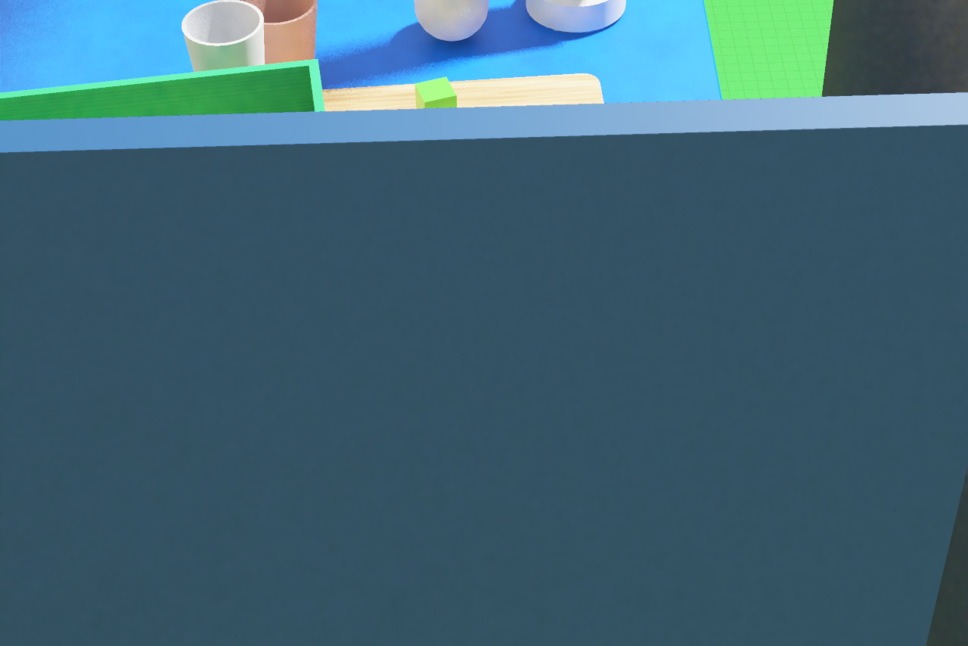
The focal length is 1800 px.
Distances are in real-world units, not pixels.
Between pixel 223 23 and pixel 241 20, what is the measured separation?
0.016m

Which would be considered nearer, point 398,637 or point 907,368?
point 907,368

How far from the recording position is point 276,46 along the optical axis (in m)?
1.518

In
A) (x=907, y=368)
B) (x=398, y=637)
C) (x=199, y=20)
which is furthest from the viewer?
(x=199, y=20)

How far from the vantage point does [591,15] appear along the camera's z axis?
5.267 ft

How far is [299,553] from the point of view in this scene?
840 mm

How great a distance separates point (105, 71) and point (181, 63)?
67mm

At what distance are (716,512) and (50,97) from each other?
74.7 cm

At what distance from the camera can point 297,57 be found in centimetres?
153.3

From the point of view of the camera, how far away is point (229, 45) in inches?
56.07

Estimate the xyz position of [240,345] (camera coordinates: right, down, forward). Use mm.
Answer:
(-101, 9, 747)

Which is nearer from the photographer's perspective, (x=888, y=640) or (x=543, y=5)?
(x=888, y=640)

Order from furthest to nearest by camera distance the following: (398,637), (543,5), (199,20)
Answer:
(543,5) > (199,20) > (398,637)

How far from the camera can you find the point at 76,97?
1375mm

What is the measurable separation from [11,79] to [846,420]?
1024mm

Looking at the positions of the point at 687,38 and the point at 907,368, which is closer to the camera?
the point at 907,368

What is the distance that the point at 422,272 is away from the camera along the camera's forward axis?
0.721 meters

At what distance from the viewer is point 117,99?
54.41 inches

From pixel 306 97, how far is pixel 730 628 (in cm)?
66.9

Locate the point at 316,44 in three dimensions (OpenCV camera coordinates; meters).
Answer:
(-0.151, -0.251, 1.619)

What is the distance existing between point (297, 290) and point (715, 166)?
0.574 ft

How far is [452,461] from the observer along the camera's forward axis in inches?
31.42

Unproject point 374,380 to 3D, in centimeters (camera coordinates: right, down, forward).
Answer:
(-4.6, 2.4, 76.2)
